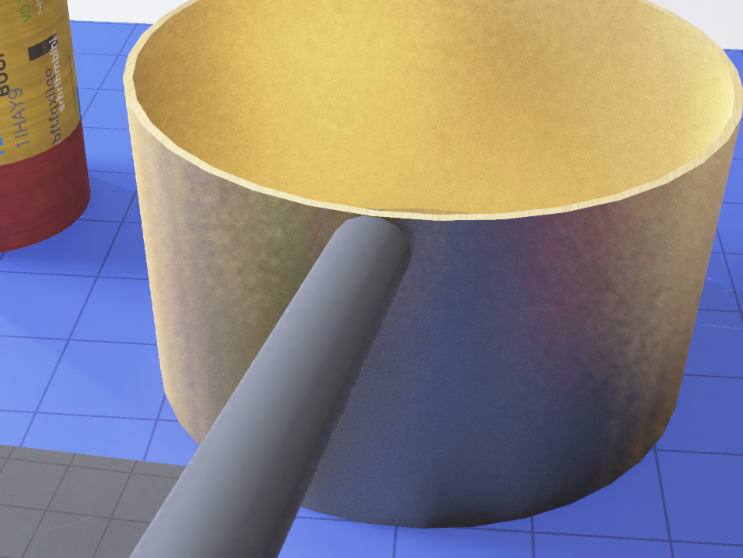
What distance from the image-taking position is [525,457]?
0.39 m

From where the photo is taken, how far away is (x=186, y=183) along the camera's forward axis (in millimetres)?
367

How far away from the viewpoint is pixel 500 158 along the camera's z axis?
53.9cm

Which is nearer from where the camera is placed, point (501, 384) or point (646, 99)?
point (501, 384)

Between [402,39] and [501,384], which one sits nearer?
[501,384]

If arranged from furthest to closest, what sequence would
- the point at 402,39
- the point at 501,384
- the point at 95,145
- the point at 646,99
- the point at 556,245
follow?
1. the point at 95,145
2. the point at 402,39
3. the point at 646,99
4. the point at 501,384
5. the point at 556,245

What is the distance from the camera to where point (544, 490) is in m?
0.40

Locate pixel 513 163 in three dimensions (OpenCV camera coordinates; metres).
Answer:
(0.060, -0.049, 0.537)

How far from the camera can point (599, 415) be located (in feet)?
1.30

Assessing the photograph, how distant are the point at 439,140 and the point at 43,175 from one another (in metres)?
0.17

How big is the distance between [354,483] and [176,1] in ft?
8.91

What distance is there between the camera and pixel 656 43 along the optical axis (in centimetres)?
46.6

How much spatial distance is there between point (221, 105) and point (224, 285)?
0.13 metres

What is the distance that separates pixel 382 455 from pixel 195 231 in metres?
0.09

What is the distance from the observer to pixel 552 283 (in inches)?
13.95

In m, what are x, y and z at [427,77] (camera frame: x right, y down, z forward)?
(0.023, -0.083, 0.526)

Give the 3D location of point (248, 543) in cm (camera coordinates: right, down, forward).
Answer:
(-2.0, 4.3, 20.7)

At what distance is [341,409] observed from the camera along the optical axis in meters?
0.26

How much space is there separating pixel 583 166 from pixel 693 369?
0.315 ft

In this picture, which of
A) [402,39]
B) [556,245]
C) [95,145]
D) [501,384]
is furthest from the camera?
[95,145]

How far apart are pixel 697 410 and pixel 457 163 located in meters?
0.15

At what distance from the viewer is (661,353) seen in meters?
0.40
